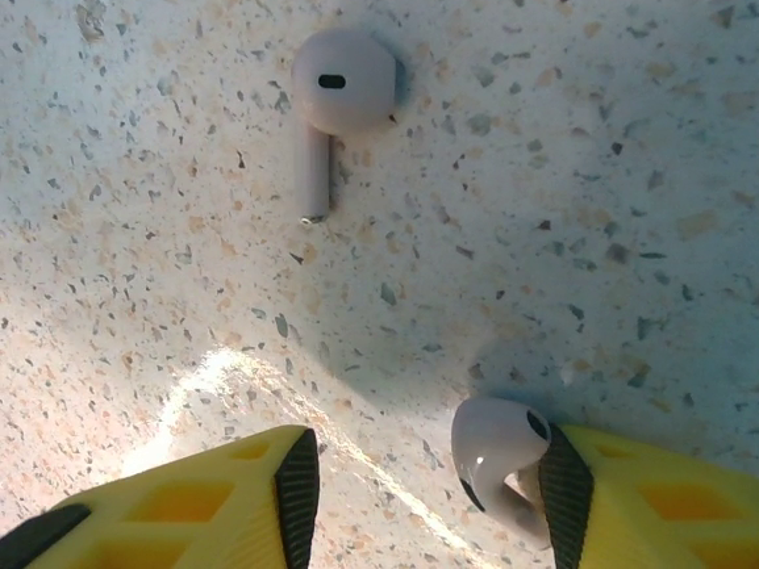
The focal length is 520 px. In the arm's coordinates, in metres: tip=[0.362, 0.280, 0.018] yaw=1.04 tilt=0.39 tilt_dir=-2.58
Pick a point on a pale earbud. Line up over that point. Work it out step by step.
Pale earbud: pixel (500, 436)
Where the gripper would land: (442, 426)
Error right in the image ≈ 0.013 m
Error up in the image ≈ 0.009 m
Image right, in the arm's axes = (cos(yaw), sin(yaw)) = (cos(1.04), sin(1.04)) = (0.506, 0.862)
Image up, in the arm's axes = (-sin(yaw), cos(yaw)) = (-0.862, 0.506)
Move = error right × image right + error up × image up = 0.013 × (0.506, 0.862) + 0.009 × (-0.862, 0.506) = (-0.001, 0.016) m
Target = tip + move = (0.362, 0.280) + (-0.001, 0.016) = (0.361, 0.296) m
Distance to move = √((-0.001)² + 0.016²) = 0.016 m
Lined up already (within 0.02 m)? 0.016 < 0.02, so yes
